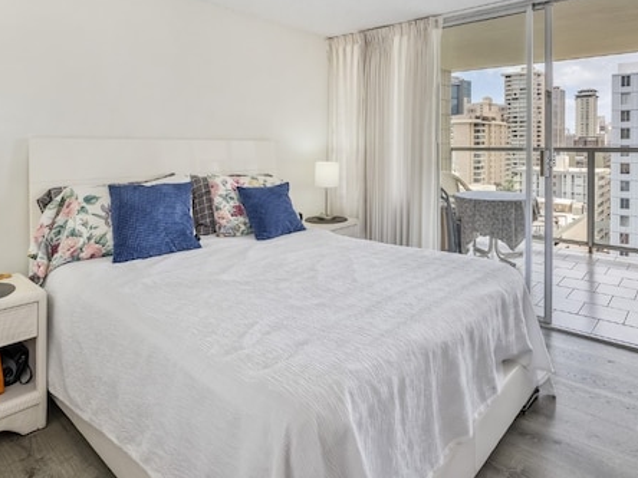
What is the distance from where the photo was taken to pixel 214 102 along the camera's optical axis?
360 cm

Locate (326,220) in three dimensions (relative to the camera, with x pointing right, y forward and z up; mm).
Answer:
(85, 4142, 170)

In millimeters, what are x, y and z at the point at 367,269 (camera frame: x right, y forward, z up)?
(250, 2303, -152)

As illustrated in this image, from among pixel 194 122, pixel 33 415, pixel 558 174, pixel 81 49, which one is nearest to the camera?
pixel 33 415

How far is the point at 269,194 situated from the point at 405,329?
6.42 ft

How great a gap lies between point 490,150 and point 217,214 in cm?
226

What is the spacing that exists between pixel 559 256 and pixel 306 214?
9.94 feet

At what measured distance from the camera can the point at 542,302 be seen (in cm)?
343

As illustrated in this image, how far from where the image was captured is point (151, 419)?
4.92 feet

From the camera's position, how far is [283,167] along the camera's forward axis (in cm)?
421

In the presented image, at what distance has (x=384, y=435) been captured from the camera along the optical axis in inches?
49.5

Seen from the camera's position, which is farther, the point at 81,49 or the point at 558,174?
the point at 558,174

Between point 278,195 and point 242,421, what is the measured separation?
228cm

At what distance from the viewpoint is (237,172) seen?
3.71 meters

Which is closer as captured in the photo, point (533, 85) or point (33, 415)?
point (33, 415)

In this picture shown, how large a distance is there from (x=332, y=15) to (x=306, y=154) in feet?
4.08

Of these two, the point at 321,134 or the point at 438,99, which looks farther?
the point at 321,134

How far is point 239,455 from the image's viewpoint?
45.9 inches

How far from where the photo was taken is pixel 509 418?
2.00 meters

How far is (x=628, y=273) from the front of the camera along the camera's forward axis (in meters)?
4.37

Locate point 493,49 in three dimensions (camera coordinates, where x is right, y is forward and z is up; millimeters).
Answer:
(1447, 3625, 1571)

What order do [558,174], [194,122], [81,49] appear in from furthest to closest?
1. [558,174]
2. [194,122]
3. [81,49]

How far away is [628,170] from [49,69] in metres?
5.07
